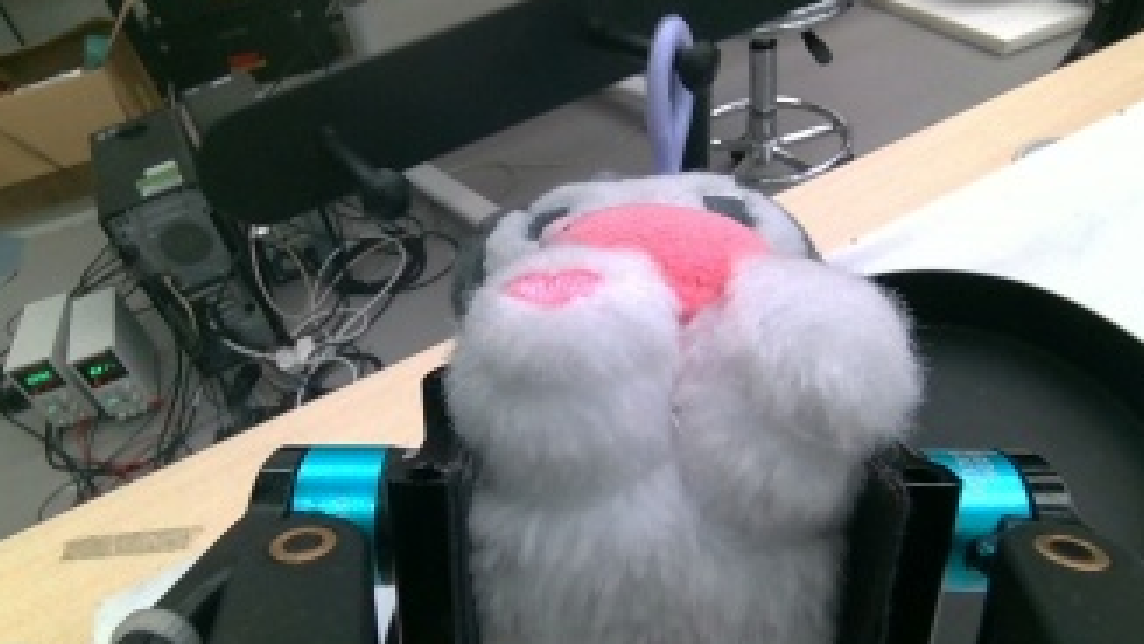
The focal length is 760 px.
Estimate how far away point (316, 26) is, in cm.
237.9
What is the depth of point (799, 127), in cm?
157.3
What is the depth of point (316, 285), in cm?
154.2
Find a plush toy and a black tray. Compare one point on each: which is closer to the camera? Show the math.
Plush toy: pixel (687, 376), depth: about 8.2 cm
Black tray: pixel (1047, 383), depth: about 31.0 cm
Comparison: 8.2 < 31.0
Closer: plush toy
